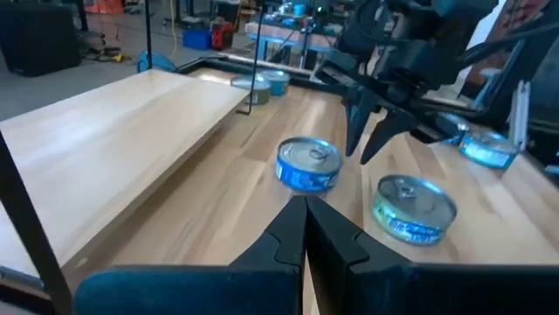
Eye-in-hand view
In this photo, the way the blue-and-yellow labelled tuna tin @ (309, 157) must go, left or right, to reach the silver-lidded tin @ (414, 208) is right.
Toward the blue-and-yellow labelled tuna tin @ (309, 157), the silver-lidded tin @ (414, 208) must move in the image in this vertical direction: up.
